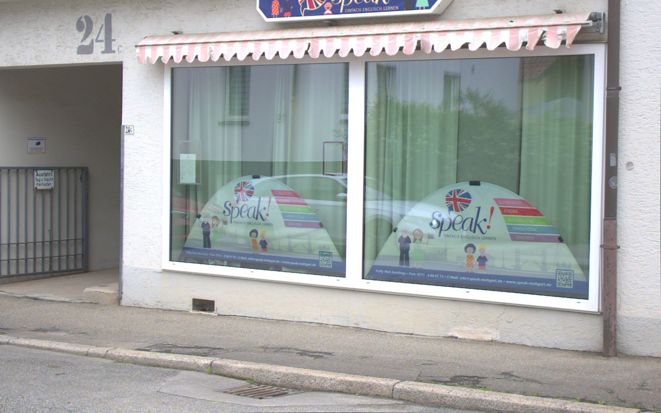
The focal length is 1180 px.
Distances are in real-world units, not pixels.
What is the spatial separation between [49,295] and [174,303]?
251 centimetres

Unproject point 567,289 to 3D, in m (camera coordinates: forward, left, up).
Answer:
(9.78, -1.98, -0.72)

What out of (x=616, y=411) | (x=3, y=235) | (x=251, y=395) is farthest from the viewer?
(x=3, y=235)

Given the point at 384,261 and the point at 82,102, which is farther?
the point at 82,102

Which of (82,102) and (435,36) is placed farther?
(82,102)

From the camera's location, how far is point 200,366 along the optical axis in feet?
31.5

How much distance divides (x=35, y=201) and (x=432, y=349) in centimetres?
651

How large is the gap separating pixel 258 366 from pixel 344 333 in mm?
1612

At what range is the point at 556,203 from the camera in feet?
32.7

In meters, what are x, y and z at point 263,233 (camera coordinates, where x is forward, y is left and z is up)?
(11.60, 0.64, -0.31)

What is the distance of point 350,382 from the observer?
8.88 m

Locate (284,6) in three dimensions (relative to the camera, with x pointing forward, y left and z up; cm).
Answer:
(1114, 41, 184)

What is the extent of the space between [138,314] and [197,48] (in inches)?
115

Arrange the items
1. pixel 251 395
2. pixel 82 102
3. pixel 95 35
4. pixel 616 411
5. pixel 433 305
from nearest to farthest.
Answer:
1. pixel 616 411
2. pixel 251 395
3. pixel 433 305
4. pixel 95 35
5. pixel 82 102

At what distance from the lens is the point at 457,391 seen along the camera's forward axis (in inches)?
336

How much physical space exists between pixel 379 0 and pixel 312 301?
290 cm

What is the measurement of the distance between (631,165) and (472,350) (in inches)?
83.6

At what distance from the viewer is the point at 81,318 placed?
40.4ft

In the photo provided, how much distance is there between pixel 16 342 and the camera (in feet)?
36.3

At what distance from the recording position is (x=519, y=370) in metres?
9.40

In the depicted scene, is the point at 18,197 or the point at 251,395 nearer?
the point at 251,395

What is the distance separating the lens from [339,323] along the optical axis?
1104 centimetres

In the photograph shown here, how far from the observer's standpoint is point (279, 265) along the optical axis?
1157cm
